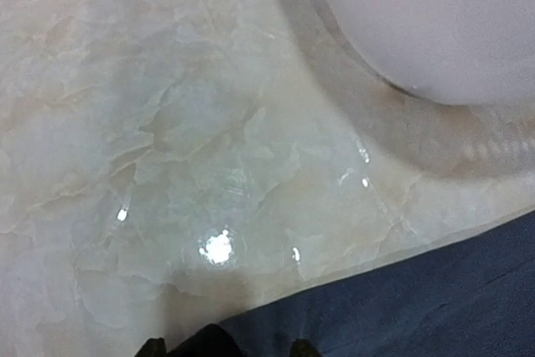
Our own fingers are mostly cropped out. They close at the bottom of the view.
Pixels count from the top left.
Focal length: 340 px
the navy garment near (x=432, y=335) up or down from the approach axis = down
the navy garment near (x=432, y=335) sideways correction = 9.7 centimetres to the right
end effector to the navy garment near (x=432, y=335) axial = 2.4 centimetres
